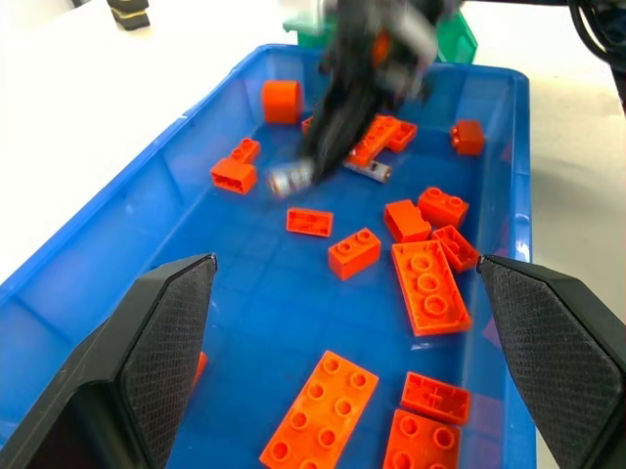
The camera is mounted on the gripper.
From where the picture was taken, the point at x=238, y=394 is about 19.2 cm away.
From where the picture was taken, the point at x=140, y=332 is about 6.4 cm away.
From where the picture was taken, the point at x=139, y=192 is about 23.0 cm away.
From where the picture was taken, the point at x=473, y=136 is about 30.7 cm away.
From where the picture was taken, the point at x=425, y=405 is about 17.5 cm away.
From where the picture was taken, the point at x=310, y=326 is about 21.5 cm away.
